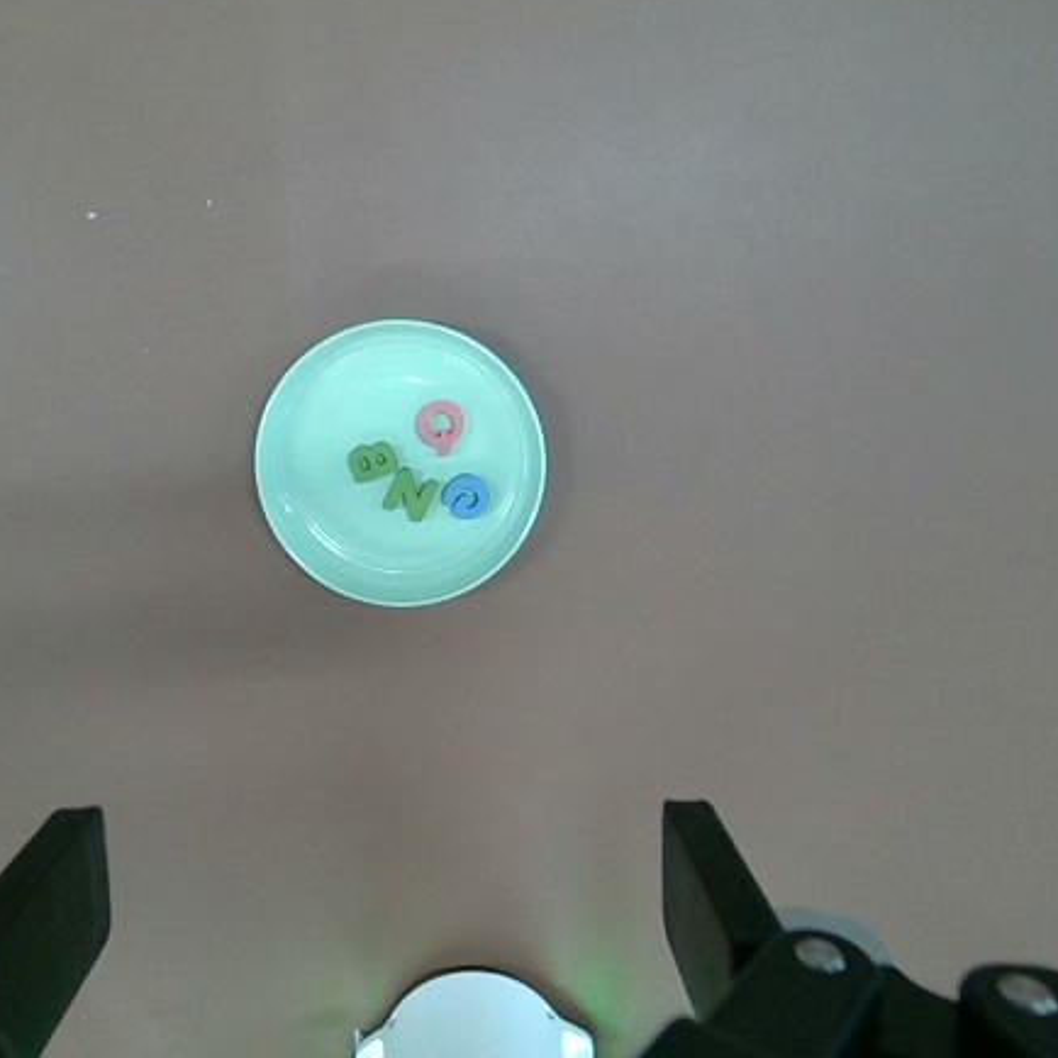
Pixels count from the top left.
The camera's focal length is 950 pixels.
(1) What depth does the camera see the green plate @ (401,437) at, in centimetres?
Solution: 66.2
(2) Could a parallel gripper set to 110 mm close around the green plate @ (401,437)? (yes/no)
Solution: No.
